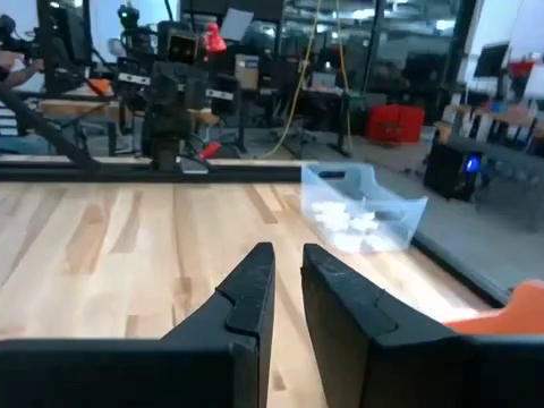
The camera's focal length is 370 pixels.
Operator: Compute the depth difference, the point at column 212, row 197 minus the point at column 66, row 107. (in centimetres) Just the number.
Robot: -89
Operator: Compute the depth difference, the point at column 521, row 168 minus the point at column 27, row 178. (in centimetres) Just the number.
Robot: 252
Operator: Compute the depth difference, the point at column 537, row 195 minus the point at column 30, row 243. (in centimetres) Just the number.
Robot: 258
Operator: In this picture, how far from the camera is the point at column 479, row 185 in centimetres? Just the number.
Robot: 367
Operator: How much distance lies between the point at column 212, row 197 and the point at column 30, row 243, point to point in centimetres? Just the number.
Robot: 31
